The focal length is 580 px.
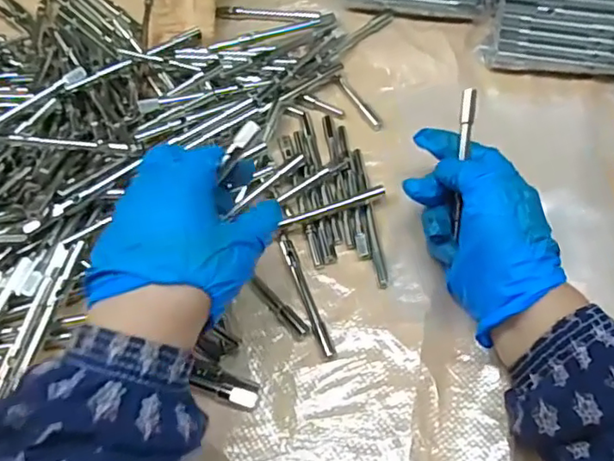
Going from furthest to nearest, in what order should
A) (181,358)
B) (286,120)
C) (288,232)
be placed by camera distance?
1. (286,120)
2. (288,232)
3. (181,358)

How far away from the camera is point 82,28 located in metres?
0.521

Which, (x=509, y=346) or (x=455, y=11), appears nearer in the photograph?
(x=509, y=346)

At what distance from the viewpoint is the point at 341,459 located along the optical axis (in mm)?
337

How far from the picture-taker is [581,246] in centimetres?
37.5

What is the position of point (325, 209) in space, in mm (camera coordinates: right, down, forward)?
(15, -15, 414)

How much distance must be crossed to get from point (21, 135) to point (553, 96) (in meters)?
0.399

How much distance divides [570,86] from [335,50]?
0.197m

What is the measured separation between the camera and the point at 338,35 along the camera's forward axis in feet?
1.592

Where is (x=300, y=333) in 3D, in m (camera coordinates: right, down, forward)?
(-0.003, 0.066, 0.376)

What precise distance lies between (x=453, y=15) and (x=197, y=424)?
1.284ft

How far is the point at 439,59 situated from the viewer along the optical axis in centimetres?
46.9

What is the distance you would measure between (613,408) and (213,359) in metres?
0.232

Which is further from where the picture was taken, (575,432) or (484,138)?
(484,138)

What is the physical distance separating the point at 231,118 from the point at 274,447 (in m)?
0.230

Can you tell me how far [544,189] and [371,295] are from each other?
14.6 cm

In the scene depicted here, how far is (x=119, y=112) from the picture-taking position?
46.8 centimetres

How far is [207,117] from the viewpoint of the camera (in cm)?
43.8

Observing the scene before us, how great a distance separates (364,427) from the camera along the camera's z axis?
13.53 inches

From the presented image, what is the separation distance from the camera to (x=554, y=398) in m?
0.282

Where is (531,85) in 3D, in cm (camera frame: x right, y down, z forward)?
(18.6, -11.9, 45.5)

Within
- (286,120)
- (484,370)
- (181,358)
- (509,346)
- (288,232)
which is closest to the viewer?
(181,358)

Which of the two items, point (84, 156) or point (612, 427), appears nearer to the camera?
point (612, 427)
